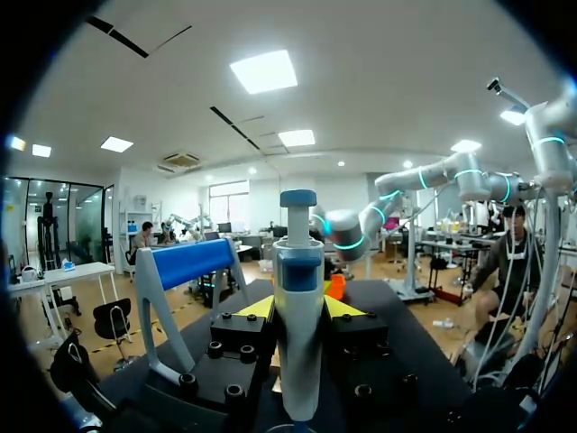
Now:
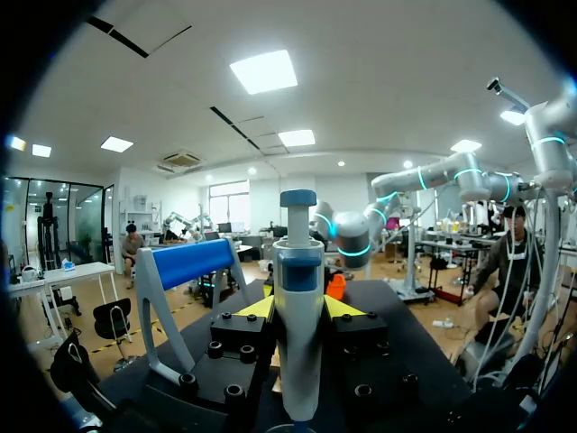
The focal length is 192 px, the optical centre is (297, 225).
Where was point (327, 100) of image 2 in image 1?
[327, 100]
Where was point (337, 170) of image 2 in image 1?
[337, 170]
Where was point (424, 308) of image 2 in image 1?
[424, 308]
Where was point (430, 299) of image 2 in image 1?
[430, 299]
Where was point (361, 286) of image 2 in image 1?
[360, 286]
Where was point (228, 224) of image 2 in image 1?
[228, 224]
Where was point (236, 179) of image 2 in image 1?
[236, 180]
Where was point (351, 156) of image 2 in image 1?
[351, 156]
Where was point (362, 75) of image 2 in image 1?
[362, 75]
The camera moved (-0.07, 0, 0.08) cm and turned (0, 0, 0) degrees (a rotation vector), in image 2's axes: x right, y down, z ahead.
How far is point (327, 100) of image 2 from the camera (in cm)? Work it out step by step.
In image 1: (327, 100)
Lens distortion: too large to triangulate
Estimated depth ≈ 214.3 cm
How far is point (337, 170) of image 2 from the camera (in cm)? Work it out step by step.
In image 1: (337, 170)
Lens distortion: small
With the camera's turn undone = (337, 170) rotated by (0, 0, 0) degrees = (337, 170)
Parallax in x = 337 - 337 = 0 px, too small to triangulate
Estimated depth ≈ 533.8 cm
